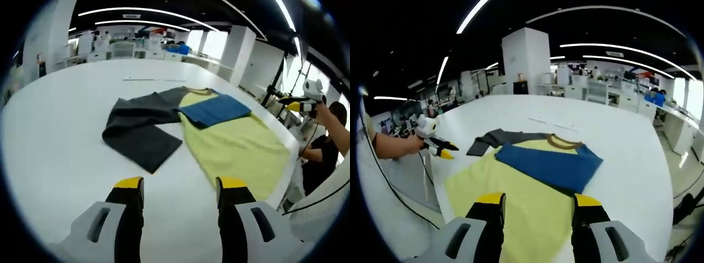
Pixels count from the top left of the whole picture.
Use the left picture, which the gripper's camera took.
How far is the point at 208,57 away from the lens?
426.3cm

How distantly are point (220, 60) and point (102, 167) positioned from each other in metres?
4.75

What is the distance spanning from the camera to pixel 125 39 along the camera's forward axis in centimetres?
391.9

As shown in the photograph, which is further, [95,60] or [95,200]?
[95,60]

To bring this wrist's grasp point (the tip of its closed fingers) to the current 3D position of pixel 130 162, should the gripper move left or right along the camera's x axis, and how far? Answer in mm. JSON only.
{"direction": "left", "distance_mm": 74}

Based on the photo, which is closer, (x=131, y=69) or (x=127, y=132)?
(x=127, y=132)

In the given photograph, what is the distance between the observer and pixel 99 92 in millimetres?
295

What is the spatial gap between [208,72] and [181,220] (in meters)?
1.01

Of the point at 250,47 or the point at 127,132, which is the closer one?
the point at 127,132

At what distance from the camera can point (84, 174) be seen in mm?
125

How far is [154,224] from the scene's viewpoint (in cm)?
10.4

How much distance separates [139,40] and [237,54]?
441.3cm

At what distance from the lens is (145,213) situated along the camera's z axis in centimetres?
11.3

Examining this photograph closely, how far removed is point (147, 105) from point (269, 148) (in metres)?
0.36

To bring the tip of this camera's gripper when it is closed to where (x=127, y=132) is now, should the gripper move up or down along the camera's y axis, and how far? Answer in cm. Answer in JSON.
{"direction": "up", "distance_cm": 4.7}

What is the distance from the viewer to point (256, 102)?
0.59m

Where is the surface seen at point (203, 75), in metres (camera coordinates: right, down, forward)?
(0.155, -0.355, 0.698)

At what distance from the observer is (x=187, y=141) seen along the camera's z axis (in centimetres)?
22.4

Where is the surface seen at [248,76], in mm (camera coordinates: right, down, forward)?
(2817, -2200, 3822)

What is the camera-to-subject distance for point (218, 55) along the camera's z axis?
4.16m

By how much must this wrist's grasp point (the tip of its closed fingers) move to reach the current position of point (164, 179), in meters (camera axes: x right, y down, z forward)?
(-0.019, 0.021, 0.035)

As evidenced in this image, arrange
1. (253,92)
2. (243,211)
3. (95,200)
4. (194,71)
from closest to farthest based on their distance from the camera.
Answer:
1. (243,211)
2. (95,200)
3. (194,71)
4. (253,92)

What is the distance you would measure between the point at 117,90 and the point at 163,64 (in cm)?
55.3

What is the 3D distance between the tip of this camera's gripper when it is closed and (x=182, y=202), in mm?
50

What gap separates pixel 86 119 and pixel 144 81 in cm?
27.7

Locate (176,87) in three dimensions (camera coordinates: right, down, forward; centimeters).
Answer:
(-1.2, -15.3, 40.6)

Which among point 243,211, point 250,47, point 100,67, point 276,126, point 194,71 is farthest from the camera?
point 250,47
